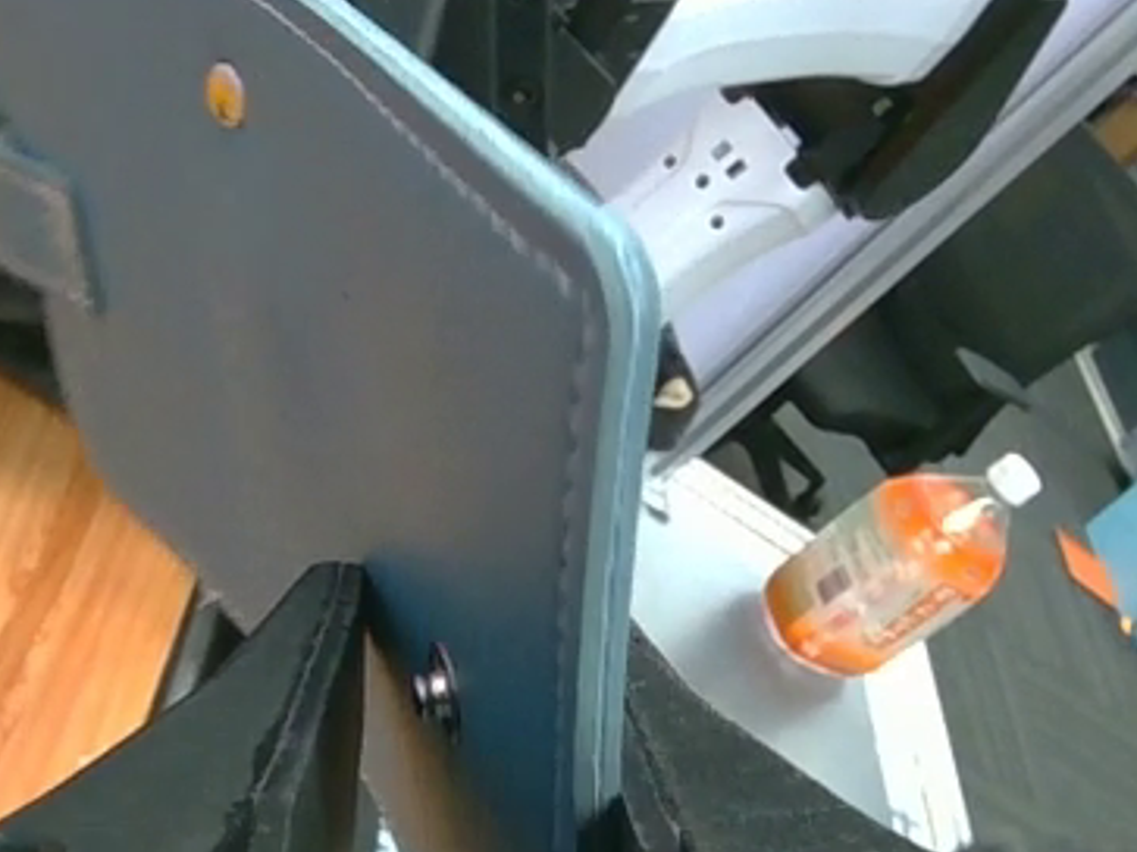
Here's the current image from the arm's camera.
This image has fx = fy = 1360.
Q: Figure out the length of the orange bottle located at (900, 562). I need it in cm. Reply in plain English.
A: A ruler laid along the orange bottle located at (900, 562) would read about 20.8 cm.
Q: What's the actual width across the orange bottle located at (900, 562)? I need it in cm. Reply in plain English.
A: For the orange bottle located at (900, 562), the width is 9.7 cm.
